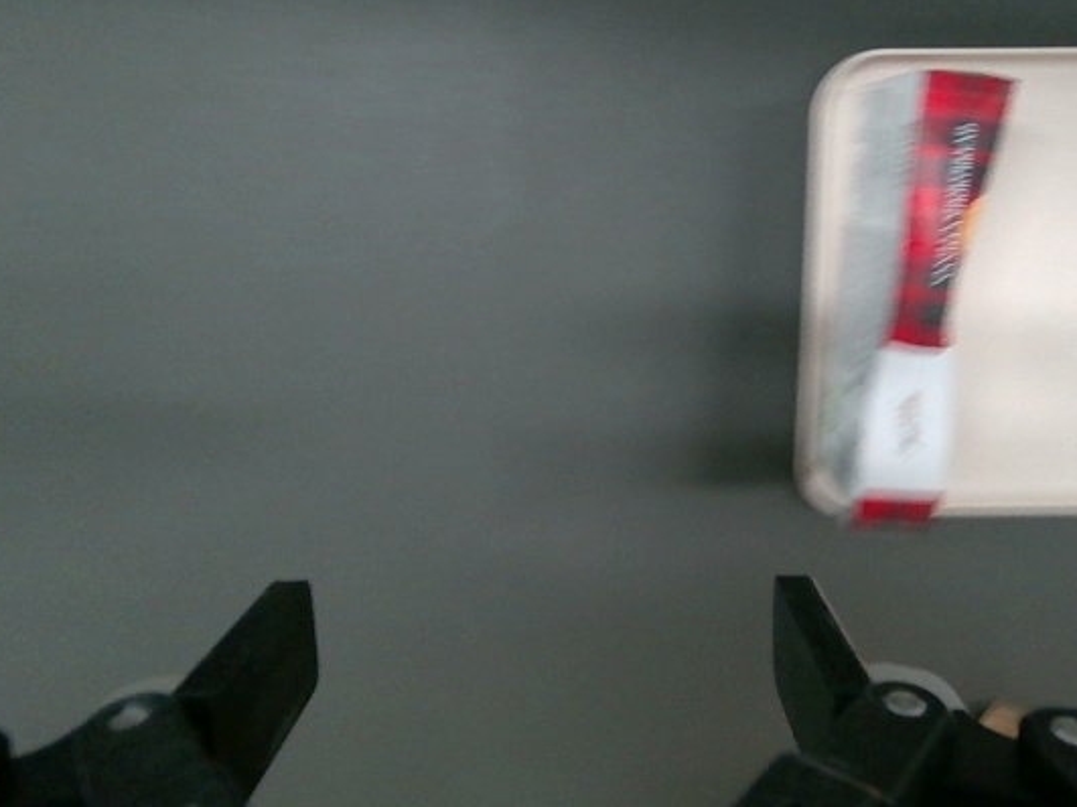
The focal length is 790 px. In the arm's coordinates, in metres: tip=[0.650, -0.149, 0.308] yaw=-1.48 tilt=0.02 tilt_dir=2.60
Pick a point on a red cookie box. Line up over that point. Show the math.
Red cookie box: at (923, 290)
Spot straight below the gripper: (577, 329)
Gap right in the image ≈ 0.166 m
Gap up in the image ≈ 0.030 m
Image right, in the arm's axes = (cos(yaw), sin(yaw)) = (cos(-1.48), sin(-1.48)) = (0.091, -0.996)
Image up, in the arm's axes = (-sin(yaw), cos(yaw)) = (0.996, 0.091)
Move = gap right × image right + gap up × image up = 0.166 × (0.091, -0.996) + 0.030 × (0.996, 0.091) = (0.045, -0.163) m
New position = tip + move = (0.650, -0.149) + (0.045, -0.163) = (0.695, -0.312) m
Length of the move = √(0.045² + (-0.163)²) = 0.169 m
Lined up before the move (within 0.02 m)? 0.169 ≥ 0.02, so no
